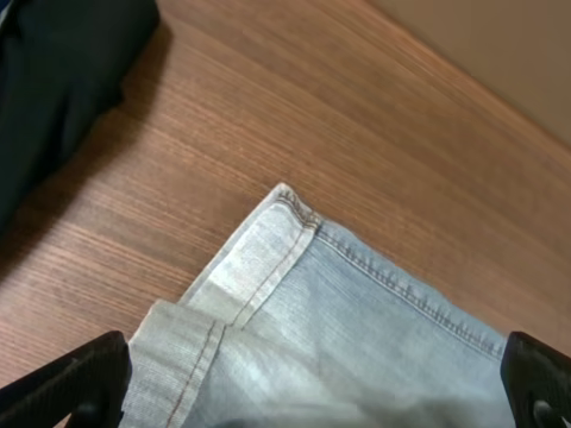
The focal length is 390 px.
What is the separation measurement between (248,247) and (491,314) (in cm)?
18.0

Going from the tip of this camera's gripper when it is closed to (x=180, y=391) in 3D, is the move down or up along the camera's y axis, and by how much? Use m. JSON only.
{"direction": "down", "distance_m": 0.055}

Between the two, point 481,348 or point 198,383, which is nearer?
point 198,383

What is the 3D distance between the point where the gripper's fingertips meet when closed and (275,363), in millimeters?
135

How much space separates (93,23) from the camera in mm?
210

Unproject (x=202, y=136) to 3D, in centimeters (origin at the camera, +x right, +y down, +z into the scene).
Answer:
(-4.9, -4.7, 23.8)

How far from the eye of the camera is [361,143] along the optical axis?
265mm

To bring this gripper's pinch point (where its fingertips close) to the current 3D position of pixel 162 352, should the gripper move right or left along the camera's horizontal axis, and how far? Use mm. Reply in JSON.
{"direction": "left", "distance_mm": 70}

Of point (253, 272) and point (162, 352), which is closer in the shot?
point (162, 352)

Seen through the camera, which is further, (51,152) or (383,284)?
(383,284)

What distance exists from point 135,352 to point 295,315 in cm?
8.6

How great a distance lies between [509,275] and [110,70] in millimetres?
289

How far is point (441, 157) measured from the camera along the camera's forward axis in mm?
280

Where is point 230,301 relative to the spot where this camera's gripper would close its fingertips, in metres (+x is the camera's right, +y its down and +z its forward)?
(-0.038, 0.015, 0.126)

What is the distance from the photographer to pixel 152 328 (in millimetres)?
204

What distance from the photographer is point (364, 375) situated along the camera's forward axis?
23.0 centimetres

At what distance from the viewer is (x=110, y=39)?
0.673ft

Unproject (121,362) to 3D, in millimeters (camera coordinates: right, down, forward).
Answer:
(-39, 36, 96)

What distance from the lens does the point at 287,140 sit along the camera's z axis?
0.823 ft

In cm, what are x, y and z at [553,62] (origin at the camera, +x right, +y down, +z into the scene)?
(19.2, -10.9, 25.8)

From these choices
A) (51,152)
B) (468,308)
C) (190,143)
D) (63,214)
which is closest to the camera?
(51,152)

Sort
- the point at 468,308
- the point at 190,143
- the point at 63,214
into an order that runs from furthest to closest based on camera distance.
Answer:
the point at 468,308, the point at 190,143, the point at 63,214

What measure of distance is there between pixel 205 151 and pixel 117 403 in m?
0.165

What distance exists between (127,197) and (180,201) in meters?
0.027

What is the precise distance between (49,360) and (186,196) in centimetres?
10.4

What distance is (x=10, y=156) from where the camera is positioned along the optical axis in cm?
18.1

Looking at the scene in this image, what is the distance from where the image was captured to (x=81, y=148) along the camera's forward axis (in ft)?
0.719
